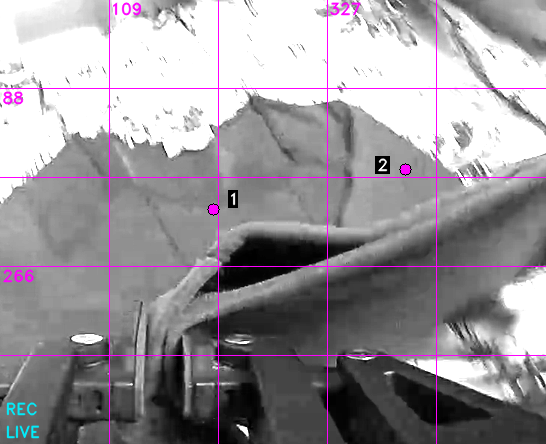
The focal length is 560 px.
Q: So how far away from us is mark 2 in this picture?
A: Approximately 53.2 cm.
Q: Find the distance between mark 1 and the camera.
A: Approximately 48.7 cm.
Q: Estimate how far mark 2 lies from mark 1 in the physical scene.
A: I get 19.1 cm.
